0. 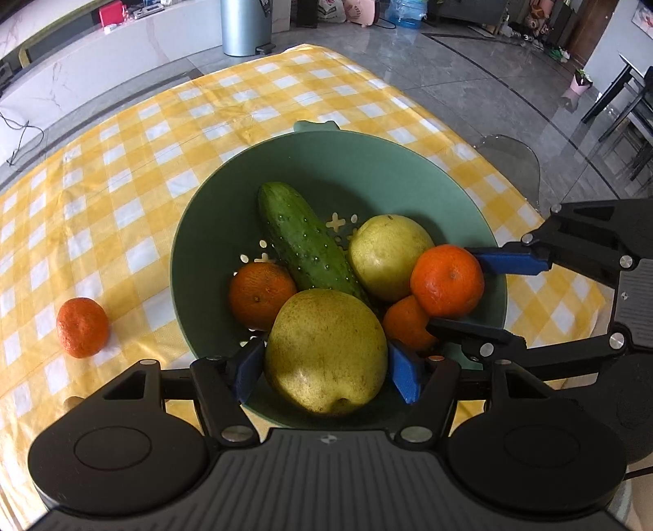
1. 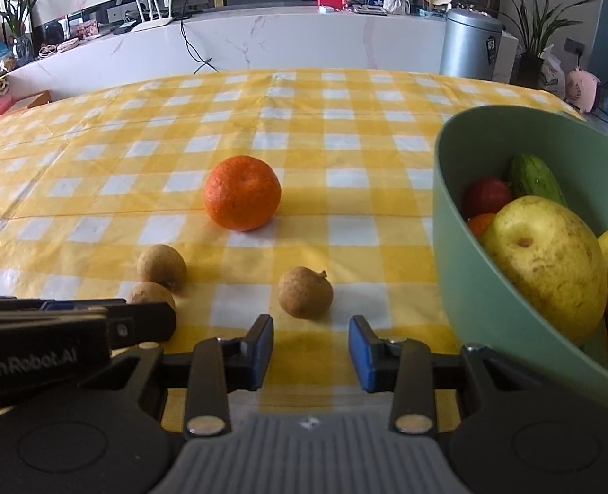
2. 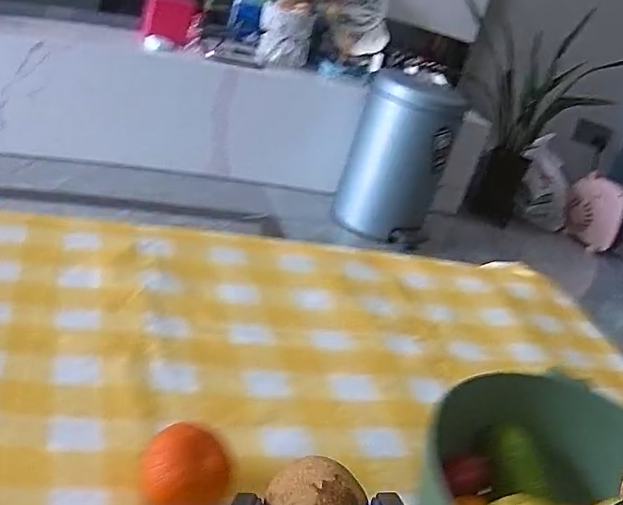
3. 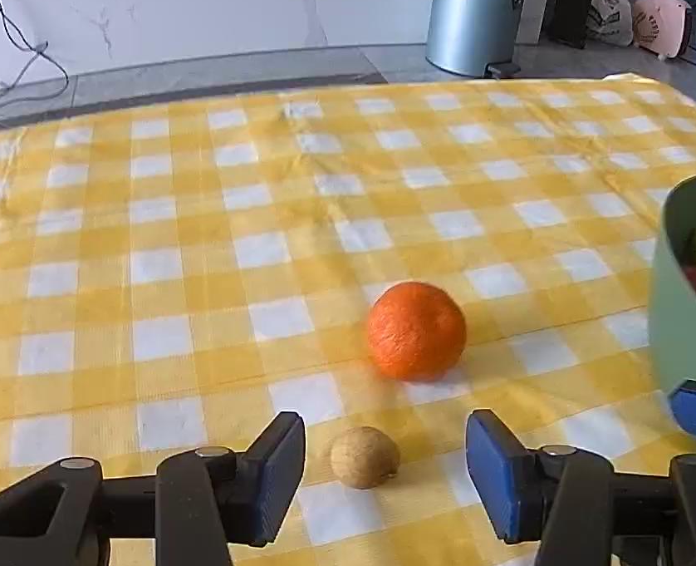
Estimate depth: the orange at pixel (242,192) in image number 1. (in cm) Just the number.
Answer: 20.2
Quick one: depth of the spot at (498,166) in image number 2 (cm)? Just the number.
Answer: 214.6
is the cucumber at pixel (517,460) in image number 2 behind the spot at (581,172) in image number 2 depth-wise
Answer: No.
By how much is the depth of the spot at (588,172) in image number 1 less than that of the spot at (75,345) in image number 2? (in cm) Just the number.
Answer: 25.3
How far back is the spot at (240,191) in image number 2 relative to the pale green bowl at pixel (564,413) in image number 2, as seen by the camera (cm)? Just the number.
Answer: 142.4
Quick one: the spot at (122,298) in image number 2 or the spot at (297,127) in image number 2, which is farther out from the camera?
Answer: spot at (297,127) in image number 2
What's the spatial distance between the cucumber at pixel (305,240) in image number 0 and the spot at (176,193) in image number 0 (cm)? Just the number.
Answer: 15.9
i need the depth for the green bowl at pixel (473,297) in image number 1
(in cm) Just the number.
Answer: 11.1
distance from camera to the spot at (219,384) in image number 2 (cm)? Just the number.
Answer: 44.8
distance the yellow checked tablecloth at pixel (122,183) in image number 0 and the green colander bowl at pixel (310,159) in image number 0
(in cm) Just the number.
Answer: 21.5
